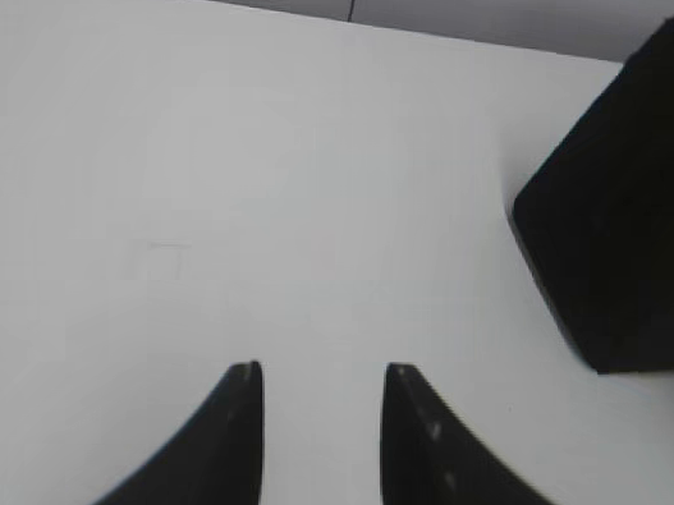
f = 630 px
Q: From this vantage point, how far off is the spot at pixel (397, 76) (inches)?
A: The depth is 23.1 in.
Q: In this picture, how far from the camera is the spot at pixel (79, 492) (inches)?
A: Close to 11.6 in.
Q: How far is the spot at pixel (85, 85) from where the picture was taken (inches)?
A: The depth is 19.3 in.
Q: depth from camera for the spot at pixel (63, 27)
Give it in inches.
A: It's 21.2 in away.
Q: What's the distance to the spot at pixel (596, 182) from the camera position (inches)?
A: 15.8 in or so.
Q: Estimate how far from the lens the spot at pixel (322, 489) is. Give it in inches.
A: It's about 12.7 in away.
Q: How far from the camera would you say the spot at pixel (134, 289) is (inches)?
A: About 14.7 in from the camera.
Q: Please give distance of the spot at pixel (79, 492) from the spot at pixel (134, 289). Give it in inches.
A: Just about 4.7 in.
